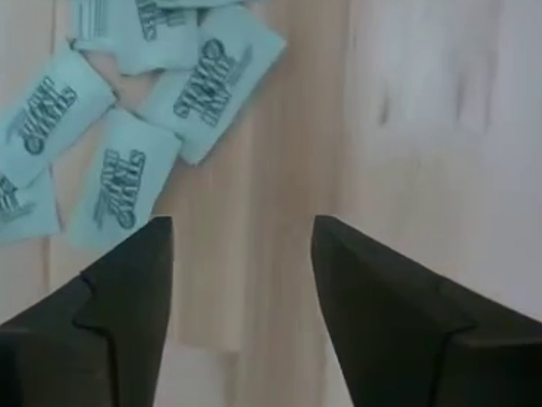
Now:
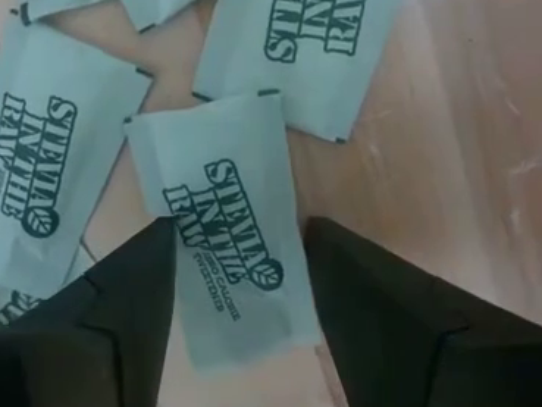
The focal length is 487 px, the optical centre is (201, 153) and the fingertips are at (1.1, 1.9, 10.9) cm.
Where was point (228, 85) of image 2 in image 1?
[152, 116]
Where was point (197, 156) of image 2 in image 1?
[131, 144]
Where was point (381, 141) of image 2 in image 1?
[213, 174]
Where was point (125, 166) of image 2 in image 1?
[91, 133]
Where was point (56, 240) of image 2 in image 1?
[37, 158]
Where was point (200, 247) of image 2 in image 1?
[105, 186]
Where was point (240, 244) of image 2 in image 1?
[124, 196]
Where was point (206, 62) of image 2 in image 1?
[146, 102]
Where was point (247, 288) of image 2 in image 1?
[113, 220]
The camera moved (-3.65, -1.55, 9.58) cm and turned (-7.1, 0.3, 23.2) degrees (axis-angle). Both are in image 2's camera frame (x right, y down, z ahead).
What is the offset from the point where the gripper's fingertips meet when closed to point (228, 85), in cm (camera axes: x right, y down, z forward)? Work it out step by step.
Same point in image 1: (152, 116)
Lens distortion: small
With the camera's turn undone = (152, 116) rotated by (7.1, -0.3, -23.2) degrees = (126, 79)
Parallax in x = 126 - 228 = -102 px
Pixels from centre = 126 - 201 = -75 px
Depth = (focal length · move right - pixels from centre · move ahead) / parallax = (487 · (-3.65) - (-75) · 9.58) / (-102) = (-1777.55 - (-718.5)) / (-102) = -1059.05 / (-102) = 10.4 cm
Right of the camera = (x - centre x) · depth / focal length = (228 - 201) · 10.4 / 487 = 0.6 cm
Down from the camera = (y - centre y) · depth / focal length = (85 - 153) · 10.4 / 487 = -1.5 cm
Offset = (right, down, depth) - fingertips = (0.6, -1.5, 10.4) - (1.1, 1.9, 10.9) = (-0.5, -3.4, -0.5) cm
If I closed now, would that point be between the fingertips? no
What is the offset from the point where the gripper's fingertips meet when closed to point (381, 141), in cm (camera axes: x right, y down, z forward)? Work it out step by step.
Same point in image 1: (213, 174)
Lens distortion: small
With the camera's turn undone = (213, 174) rotated by (7.1, -0.3, -23.2) degrees = (206, 109)
Parallax in x = 206 - 381 = -175 px
Pixels from centre = 206 - 201 = 5 px
Depth = (focal length · move right - pixels from centre · move ahead) / parallax = (487 · (-3.65) - 5 · 9.58) / (-175) = (-1777.55 - 47.9) / (-175) = -1825.45 / (-175) = 10.4 cm
Right of the camera = (x - centre x) · depth / focal length = (381 - 201) · 10.4 / 487 = 3.8 cm
Down from the camera = (y - centre y) · depth / focal length = (141 - 153) · 10.4 / 487 = -0.3 cm
Offset = (right, down, depth) - fingertips = (3.8, -0.3, 10.4) - (1.1, 1.9, 10.9) = (2.7, -2.2, -0.5) cm
If I closed now, would that point be between the fingertips? no
